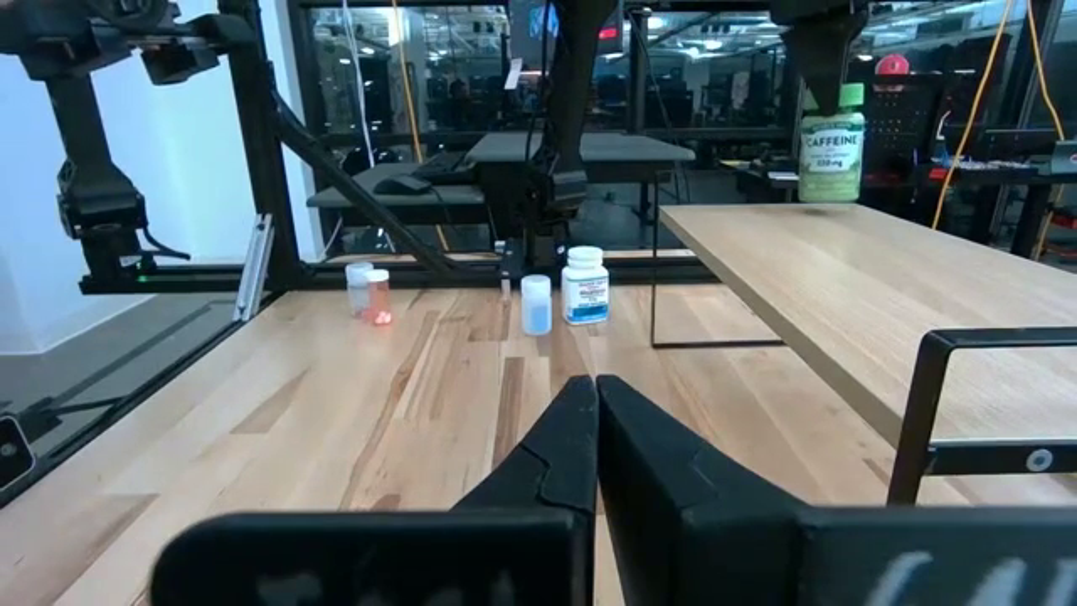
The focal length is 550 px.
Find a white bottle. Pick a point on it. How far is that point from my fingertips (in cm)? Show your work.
Where the fingertips would meet: pixel (601, 397), depth ≈ 10.9 cm
White bottle: pixel (584, 276), depth ≈ 60.4 cm
Forward = object depth - fingertip depth = 60.4 - 10.9 = 49.5 cm
Right of the fingertips ≈ 3.0 cm
Down from the fingertips ≈ -4.9 cm
Straight-line distance = sqrt(forward^2 + right^2 + down^2) = sqrt(49.5^2 + 3.0^2 + (-4.9)^2) = 49.8 cm
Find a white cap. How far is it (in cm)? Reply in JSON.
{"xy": [357, 270], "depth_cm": 63.3}
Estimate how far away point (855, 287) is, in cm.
29.3
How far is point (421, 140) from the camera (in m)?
3.62
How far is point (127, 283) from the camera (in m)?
0.74
